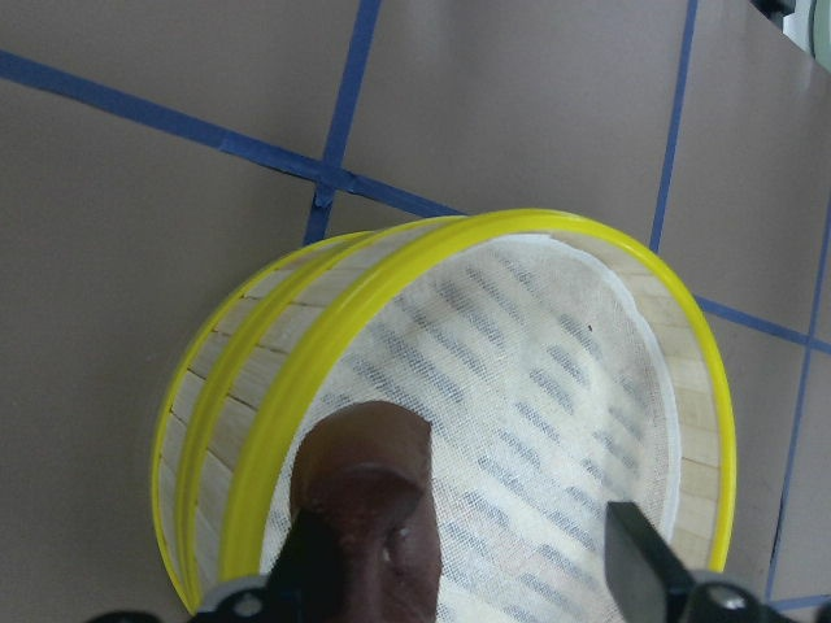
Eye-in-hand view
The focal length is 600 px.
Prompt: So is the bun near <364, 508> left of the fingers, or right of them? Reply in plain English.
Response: Left, judging by the image.

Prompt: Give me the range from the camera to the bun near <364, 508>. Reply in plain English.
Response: 14.0 cm from the camera.

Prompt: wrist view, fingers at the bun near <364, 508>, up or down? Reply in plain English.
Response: Direction: up.

